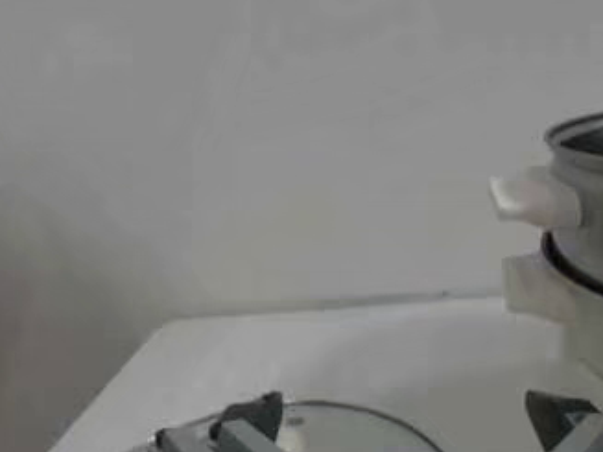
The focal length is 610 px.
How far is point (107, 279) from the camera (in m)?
0.728
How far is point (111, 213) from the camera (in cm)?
70.2
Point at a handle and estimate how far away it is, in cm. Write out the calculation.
Location: (535, 202)
Endpoints: (493, 198), (579, 198)
Size in pixels = 579 - 493 = 86 px
Real size ~ 4.7 cm
Distance from the camera = focal length * real size / size in pixels = 610 * 4.7 / 86 = 33.3 cm
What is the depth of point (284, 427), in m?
0.476
